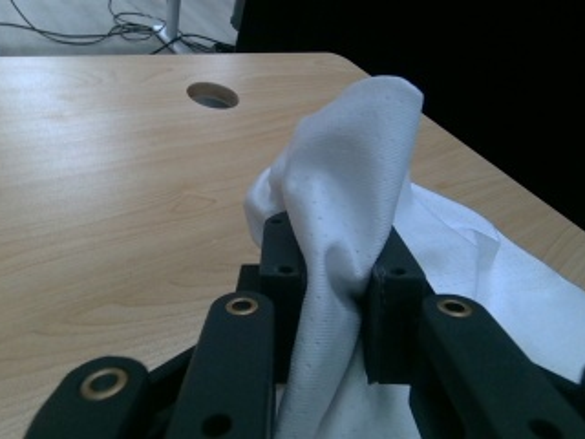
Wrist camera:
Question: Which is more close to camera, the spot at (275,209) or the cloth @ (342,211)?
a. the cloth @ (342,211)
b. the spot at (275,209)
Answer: a

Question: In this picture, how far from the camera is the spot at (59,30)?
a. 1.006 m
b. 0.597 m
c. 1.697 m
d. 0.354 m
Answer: c

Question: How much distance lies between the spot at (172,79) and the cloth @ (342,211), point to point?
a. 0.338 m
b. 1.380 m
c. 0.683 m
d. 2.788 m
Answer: a

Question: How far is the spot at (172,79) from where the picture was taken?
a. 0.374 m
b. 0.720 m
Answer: a

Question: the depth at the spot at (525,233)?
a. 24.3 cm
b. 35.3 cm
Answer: b

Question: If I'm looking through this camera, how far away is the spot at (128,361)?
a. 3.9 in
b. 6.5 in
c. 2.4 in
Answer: c

